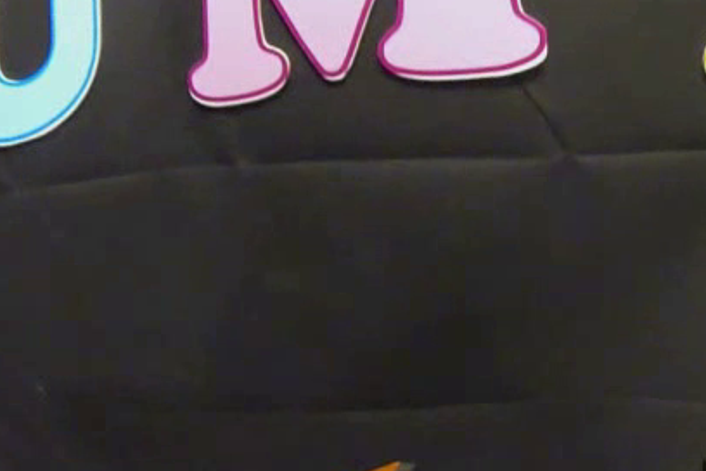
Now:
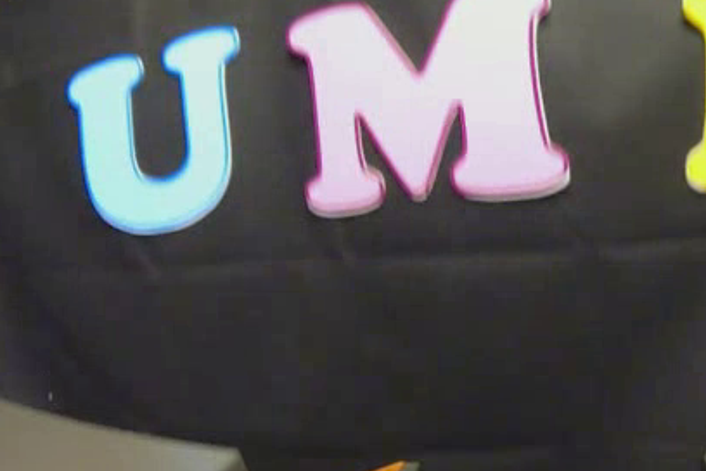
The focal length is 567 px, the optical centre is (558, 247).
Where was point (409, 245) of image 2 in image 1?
[323, 149]
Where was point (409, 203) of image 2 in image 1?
[320, 84]
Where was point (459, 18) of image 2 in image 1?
out of view
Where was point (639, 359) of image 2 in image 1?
[621, 304]
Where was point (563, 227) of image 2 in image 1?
[532, 127]
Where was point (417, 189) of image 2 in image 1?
[333, 66]
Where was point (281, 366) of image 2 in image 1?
[167, 307]
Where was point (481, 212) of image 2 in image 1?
[422, 100]
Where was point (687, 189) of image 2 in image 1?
[702, 81]
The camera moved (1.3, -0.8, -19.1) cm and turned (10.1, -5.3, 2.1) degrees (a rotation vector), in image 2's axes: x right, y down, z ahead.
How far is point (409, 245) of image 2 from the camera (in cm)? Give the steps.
Match in image 1: (323, 149)
Lens distortion: too large to triangulate
Depth by eye ≈ 70.7 cm
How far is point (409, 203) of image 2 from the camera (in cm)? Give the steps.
Match in image 1: (320, 84)
Lens distortion: too large to triangulate
Depth by eye ≈ 69.6 cm
